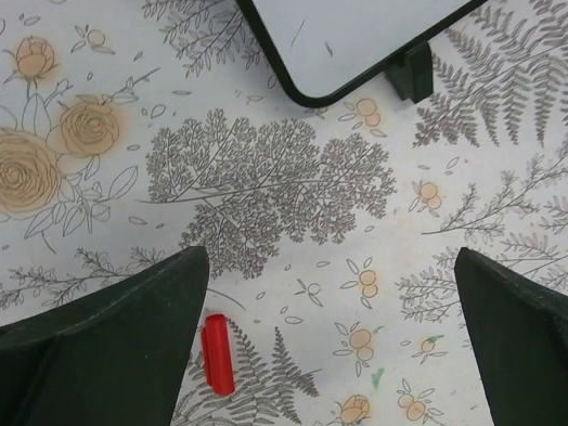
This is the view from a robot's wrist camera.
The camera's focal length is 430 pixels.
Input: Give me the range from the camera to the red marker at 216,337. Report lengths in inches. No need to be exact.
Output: 9 in.
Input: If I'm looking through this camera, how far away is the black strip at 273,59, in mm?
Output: 180 mm.
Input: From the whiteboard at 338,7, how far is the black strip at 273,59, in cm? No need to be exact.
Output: 4 cm.
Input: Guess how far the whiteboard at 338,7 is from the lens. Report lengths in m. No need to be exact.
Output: 0.18 m.
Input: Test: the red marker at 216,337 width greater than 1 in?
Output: No.
